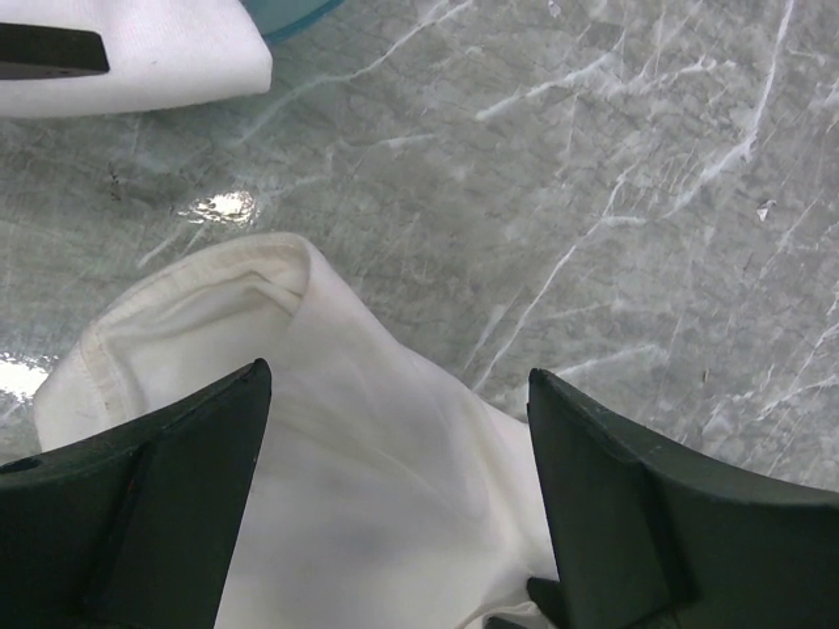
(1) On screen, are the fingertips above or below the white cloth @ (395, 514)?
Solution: above
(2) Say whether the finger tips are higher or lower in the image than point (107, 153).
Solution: lower
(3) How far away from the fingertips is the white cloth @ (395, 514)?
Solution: approx 104 mm
